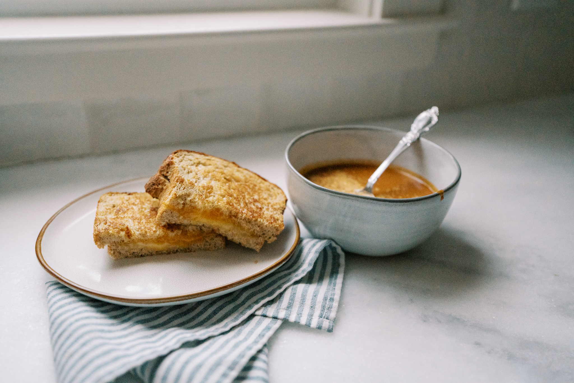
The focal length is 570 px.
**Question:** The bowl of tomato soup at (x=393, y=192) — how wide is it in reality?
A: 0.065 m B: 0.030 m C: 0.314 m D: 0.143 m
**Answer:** D

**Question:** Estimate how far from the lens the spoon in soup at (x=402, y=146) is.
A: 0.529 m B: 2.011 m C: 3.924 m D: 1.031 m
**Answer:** A

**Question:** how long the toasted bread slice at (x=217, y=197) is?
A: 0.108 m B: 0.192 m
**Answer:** A

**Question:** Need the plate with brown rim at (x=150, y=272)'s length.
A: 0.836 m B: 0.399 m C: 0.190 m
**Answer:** C

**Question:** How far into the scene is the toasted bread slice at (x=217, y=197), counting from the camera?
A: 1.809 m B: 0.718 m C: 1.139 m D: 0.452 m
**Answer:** D

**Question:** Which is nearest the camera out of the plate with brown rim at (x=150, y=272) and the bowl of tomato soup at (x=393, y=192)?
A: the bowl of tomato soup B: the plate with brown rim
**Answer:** B

